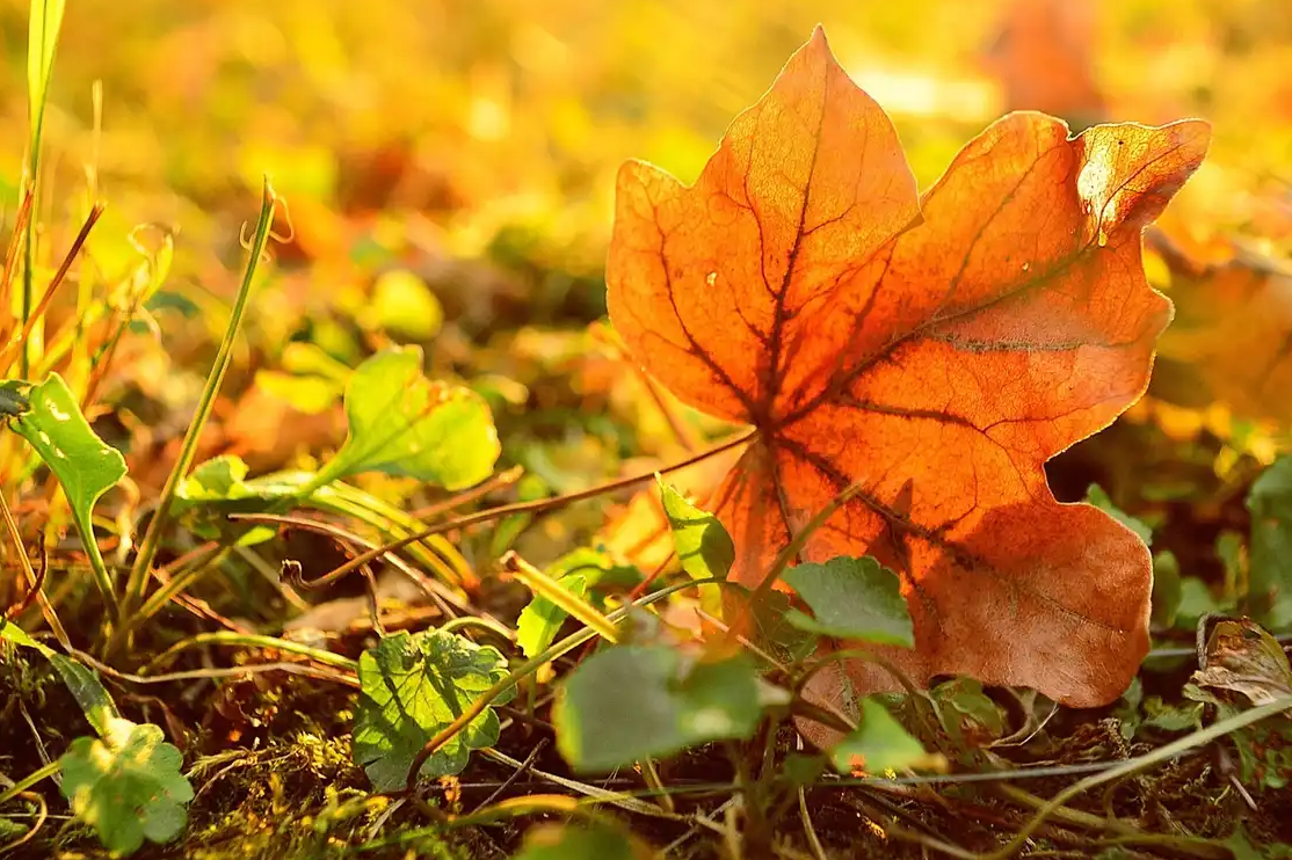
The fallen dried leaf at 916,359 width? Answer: 9.1 cm.
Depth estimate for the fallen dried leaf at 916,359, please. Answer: 23.5 cm.
